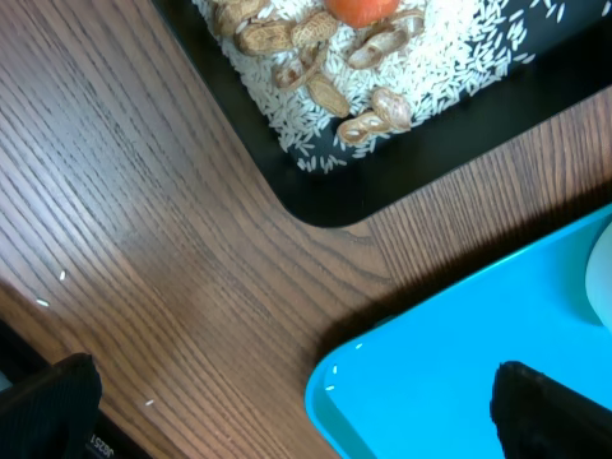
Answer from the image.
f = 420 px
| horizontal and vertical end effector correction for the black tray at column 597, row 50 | Right 5.0 inches, then up 2.5 inches. |
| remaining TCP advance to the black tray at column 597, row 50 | 4.6 inches. |
